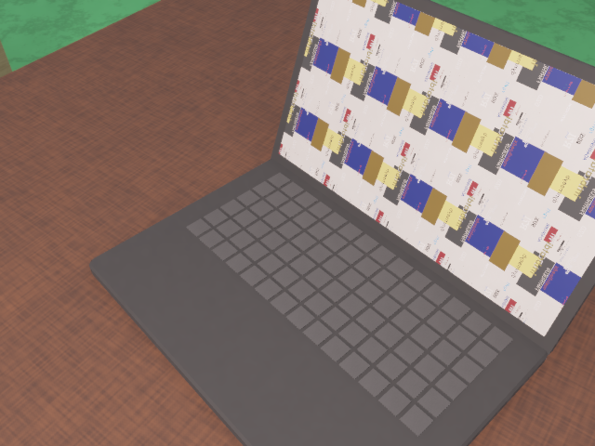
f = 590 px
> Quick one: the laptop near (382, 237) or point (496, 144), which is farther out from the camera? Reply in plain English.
Farther: the laptop near (382, 237)
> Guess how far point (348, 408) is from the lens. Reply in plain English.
About 40.1 cm.
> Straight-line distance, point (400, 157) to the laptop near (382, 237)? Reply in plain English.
Just about 7.3 cm.
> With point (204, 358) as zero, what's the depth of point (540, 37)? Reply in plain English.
I'd say 195.5 cm.
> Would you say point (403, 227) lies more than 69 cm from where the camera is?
no
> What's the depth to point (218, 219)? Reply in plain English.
It's 53.0 cm away.
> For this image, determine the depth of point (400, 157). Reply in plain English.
Approximately 48.7 cm.
